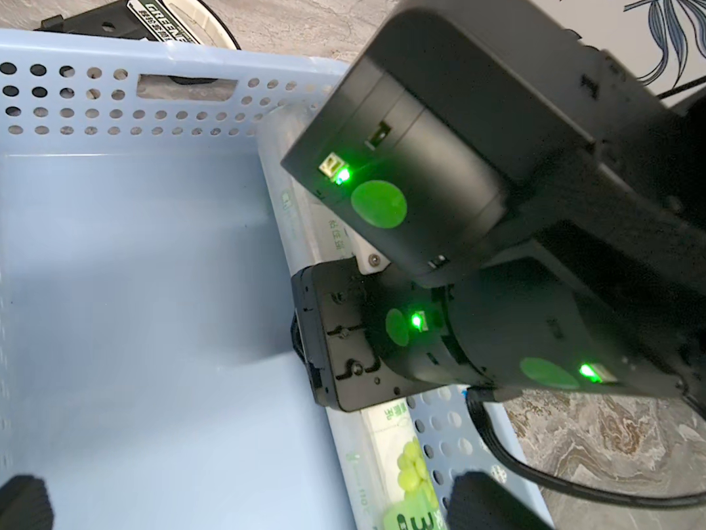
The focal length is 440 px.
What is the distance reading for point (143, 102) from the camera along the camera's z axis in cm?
25.1

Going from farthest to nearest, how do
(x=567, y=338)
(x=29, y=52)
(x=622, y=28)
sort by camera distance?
(x=622, y=28) > (x=29, y=52) > (x=567, y=338)

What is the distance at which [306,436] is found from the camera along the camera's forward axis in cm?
28.1

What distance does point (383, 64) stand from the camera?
11.0 cm

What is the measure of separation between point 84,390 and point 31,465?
41 mm

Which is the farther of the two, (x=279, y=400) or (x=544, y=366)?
(x=279, y=400)

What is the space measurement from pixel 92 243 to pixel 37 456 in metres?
0.117

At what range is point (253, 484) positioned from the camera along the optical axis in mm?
252

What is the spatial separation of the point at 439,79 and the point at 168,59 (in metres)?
0.187

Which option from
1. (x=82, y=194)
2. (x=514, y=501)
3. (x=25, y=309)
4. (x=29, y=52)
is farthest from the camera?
(x=82, y=194)

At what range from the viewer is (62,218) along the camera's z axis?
24.3 cm

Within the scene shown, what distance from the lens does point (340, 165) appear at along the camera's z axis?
12.5 centimetres

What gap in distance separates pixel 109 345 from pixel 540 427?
1.116 feet

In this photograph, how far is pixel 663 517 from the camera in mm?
437

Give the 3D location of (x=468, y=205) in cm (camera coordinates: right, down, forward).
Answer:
(2.8, -1.4, 12.1)

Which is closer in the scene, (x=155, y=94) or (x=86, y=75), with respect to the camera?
(x=86, y=75)

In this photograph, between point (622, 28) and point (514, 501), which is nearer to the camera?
point (514, 501)

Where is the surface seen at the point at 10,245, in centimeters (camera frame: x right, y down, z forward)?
(-20.0, -1.1, 22.0)

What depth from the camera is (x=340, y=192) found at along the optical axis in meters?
0.129

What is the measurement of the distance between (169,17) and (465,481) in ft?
1.261

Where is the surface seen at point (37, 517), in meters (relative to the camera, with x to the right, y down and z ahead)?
(-0.066, 0.050, 0.081)

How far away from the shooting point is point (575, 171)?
4.27 inches

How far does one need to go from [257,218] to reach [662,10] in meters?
0.605
